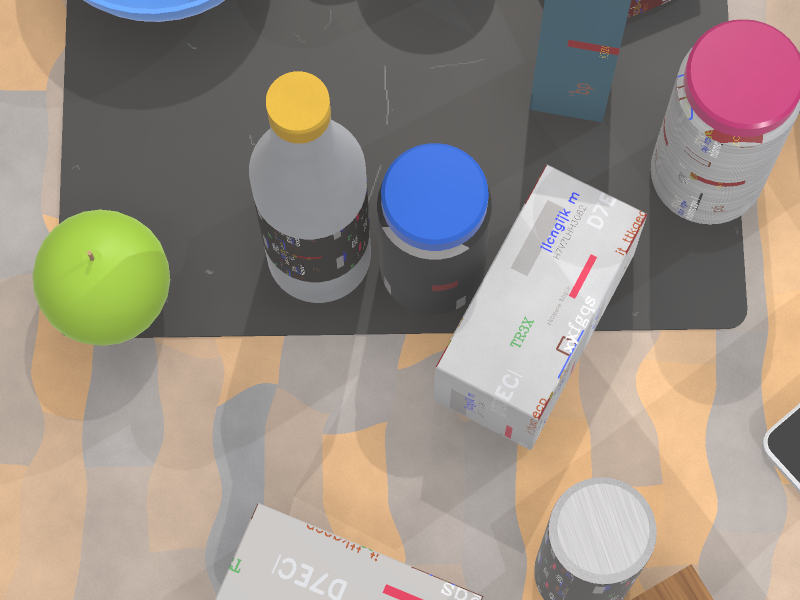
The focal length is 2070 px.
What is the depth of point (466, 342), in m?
1.100
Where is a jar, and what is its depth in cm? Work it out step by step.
Location: (726, 121)
Edge pixels: (669, 102), (784, 140)
Size in pixels = √((784 − 669)² + (140 − 102)²) = 121 px
True size ≈ 6.3 cm
Depth = focal length × true size / size in pixels = 2070 × 6.3 / 121 = 107.8 cm
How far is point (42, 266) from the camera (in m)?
1.129
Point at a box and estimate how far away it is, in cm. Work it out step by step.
Location: (537, 306)
Edge pixels: (476, 422), (598, 190)
Size in pixels = √((598 − 476)² + (422 − 190)²) = 262 px
True size ≈ 14.6 cm
Depth = focal length × true size / size in pixels = 2070 × 14.6 / 262 = 115.4 cm
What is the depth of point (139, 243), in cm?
113.1
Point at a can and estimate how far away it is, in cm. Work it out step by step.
Location: (595, 542)
Edge pixels: (546, 527), (646, 562)
Size in pixels = √((646 − 546)² + (562 − 527)²) = 106 px
True size ≈ 5.1 cm
Depth = focal length × true size / size in pixels = 2070 × 5.1 / 106 = 99.6 cm
